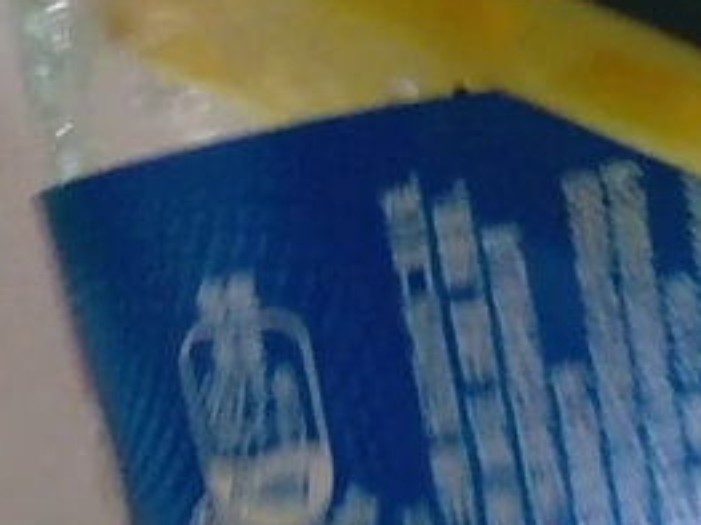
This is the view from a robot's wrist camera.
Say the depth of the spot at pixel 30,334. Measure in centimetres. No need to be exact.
29 centimetres from the camera.
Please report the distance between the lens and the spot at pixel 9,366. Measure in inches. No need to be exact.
I'd estimate 11 inches.
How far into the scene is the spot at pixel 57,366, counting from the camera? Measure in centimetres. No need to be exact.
It's 29 centimetres away.
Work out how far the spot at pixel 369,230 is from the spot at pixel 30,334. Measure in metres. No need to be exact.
Close to 0.25 metres.
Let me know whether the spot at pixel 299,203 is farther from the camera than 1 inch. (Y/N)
Y.
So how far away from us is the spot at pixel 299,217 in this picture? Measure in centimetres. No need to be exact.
I'd say 6 centimetres.
